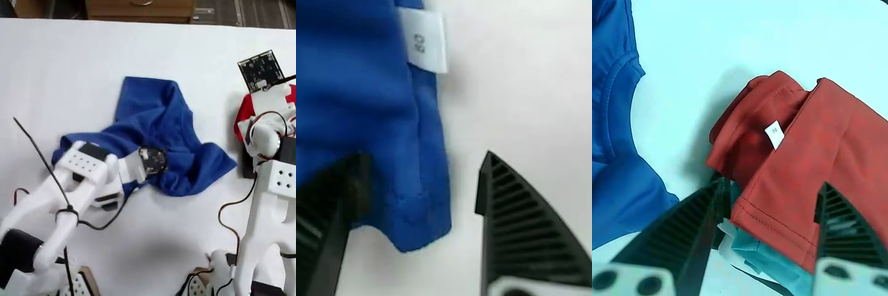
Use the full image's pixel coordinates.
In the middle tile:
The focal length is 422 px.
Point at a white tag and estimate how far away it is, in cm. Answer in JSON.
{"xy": [424, 43], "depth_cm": 12.1}
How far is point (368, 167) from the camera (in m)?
0.127
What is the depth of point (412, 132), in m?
0.127
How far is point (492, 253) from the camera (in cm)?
9.0
